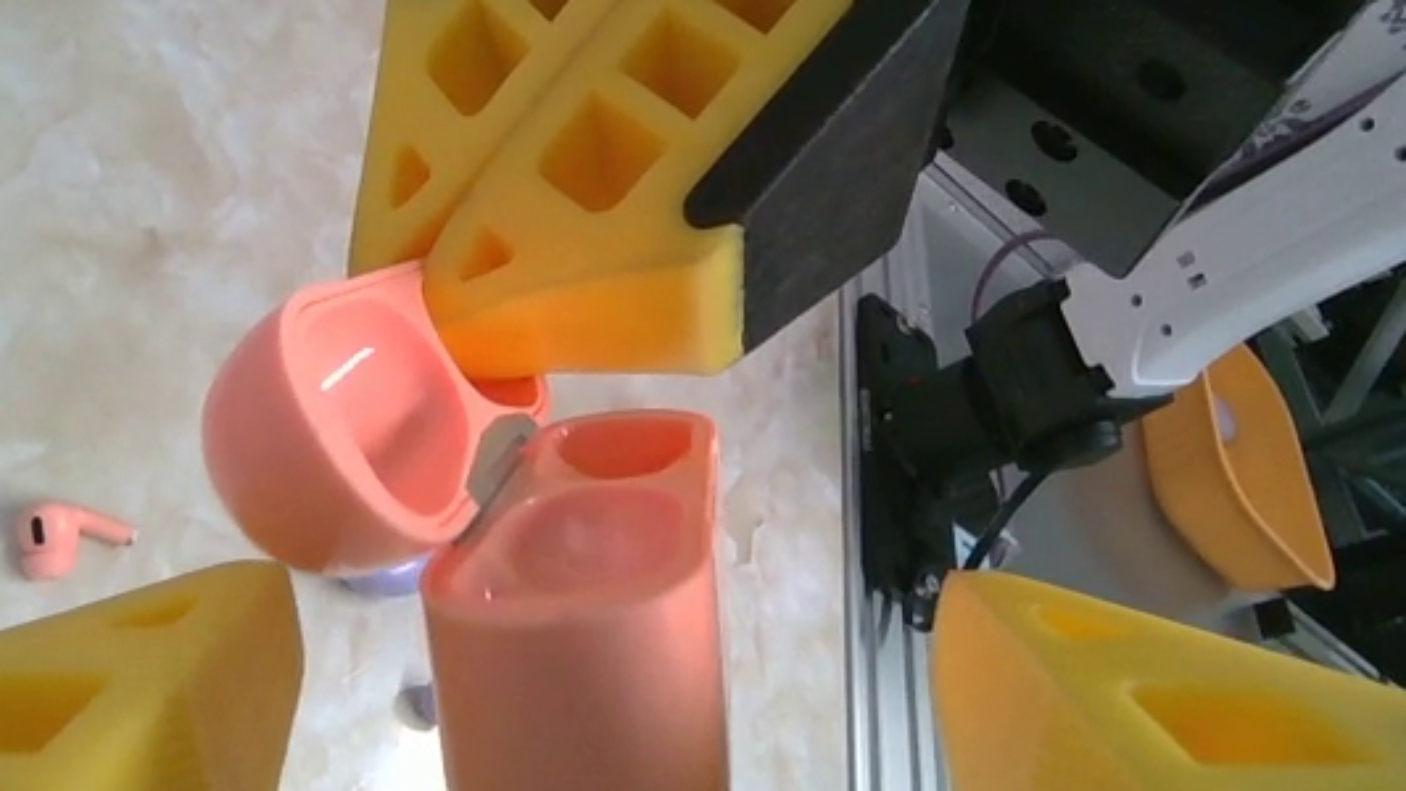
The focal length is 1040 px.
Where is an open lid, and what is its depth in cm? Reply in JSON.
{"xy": [325, 417], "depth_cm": 7.0}
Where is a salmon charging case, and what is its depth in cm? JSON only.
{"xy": [576, 652], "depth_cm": 6.6}
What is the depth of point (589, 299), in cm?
10.1
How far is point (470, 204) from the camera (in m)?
0.10
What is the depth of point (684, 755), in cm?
7.0
